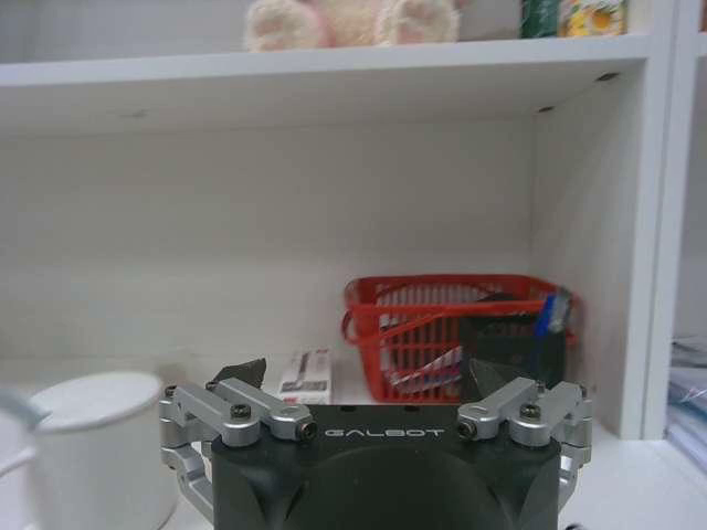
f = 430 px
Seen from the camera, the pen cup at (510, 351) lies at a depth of 0.347 metres.
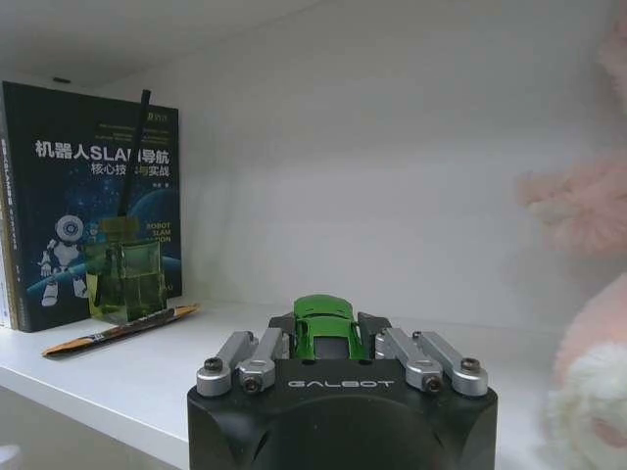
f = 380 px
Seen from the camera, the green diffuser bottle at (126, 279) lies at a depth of 0.397 metres.
